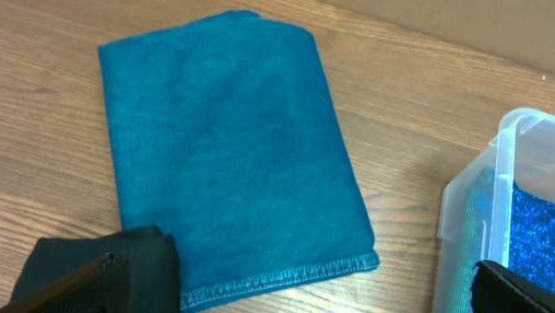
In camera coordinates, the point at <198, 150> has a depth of 34.1 cm.
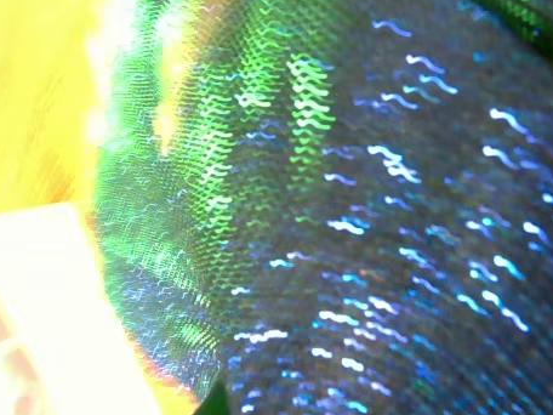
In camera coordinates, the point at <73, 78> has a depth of 23.6 cm.
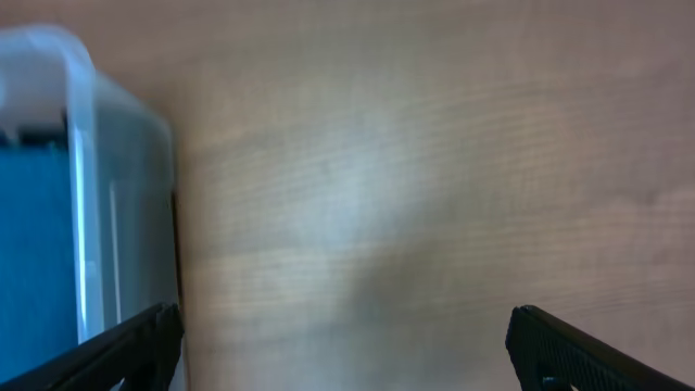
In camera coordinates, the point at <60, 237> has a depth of 23.3 cm.
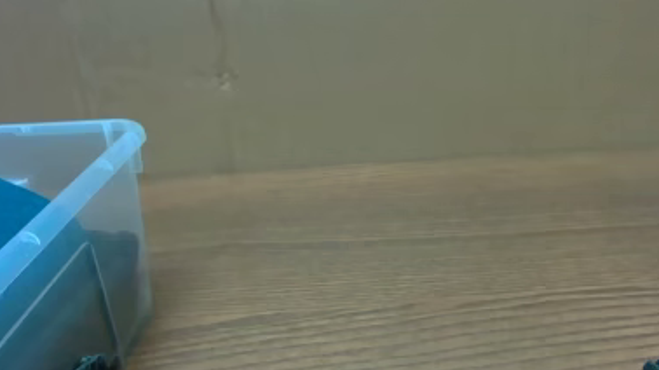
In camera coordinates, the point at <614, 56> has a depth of 59.4 cm.
